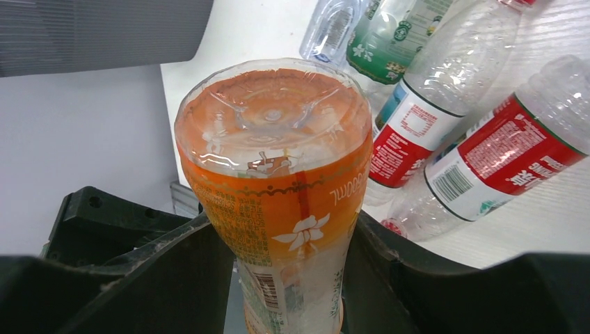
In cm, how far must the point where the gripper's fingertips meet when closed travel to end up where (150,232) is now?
10.5

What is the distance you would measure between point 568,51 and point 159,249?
0.970ft

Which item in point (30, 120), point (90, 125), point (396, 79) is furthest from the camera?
point (90, 125)

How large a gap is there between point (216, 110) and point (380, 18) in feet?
0.676

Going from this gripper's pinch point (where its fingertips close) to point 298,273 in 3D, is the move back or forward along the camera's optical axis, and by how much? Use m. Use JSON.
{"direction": "back", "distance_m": 0.048}

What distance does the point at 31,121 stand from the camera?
567 millimetres

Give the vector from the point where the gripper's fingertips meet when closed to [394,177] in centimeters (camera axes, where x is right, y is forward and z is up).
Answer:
(9.9, 13.3, 0.7)

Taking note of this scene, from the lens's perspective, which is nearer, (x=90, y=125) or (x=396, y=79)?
(x=396, y=79)

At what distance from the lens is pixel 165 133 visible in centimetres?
75.8

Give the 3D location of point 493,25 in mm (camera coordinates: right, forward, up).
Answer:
(149, 220, 104)

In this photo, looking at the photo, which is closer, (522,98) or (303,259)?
(303,259)

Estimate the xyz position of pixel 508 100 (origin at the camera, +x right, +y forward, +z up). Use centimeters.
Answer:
(15.5, 21.4, 4.7)

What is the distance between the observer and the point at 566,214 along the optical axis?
0.243 meters

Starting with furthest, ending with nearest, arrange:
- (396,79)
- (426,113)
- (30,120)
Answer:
(30,120), (396,79), (426,113)

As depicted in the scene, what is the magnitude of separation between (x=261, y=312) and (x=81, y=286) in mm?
92

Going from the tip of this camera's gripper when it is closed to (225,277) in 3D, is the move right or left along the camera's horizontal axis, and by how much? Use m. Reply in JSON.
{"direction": "left", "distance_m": 0.025}

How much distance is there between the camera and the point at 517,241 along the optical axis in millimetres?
272

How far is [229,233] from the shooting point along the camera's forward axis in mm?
96

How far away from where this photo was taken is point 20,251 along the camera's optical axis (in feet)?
1.960

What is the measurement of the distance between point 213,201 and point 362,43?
0.225 meters

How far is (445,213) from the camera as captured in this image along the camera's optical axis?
0.251 meters

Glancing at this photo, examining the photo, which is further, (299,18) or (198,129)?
(299,18)

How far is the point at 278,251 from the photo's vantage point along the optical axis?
93 mm

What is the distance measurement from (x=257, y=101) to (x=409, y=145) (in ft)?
0.651

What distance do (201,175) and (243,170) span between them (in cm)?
1.4

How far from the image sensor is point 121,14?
1.329ft

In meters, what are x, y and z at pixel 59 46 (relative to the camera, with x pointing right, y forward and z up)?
(-0.305, 0.388, 0.155)
